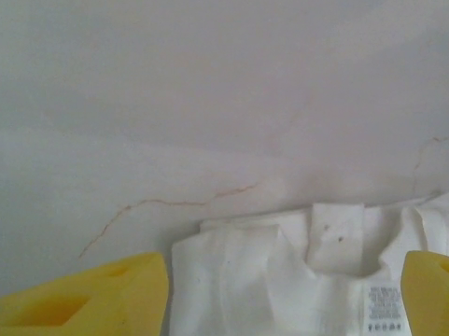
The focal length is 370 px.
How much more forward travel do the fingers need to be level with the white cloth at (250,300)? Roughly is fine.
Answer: 0.05 m
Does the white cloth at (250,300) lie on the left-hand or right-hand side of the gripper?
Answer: left
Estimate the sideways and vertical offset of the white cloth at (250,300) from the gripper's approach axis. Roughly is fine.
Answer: 0.01 m left and 0.07 m down
